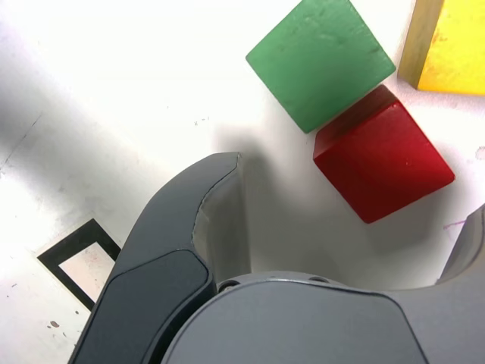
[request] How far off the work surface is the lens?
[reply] 16.0 cm
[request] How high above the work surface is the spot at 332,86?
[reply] 3.9 cm
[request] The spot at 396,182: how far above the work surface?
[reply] 3.9 cm
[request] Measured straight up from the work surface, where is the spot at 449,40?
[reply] 4.0 cm
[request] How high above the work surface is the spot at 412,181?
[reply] 3.9 cm
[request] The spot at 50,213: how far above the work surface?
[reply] 0.0 cm
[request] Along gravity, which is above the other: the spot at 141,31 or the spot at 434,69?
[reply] the spot at 434,69
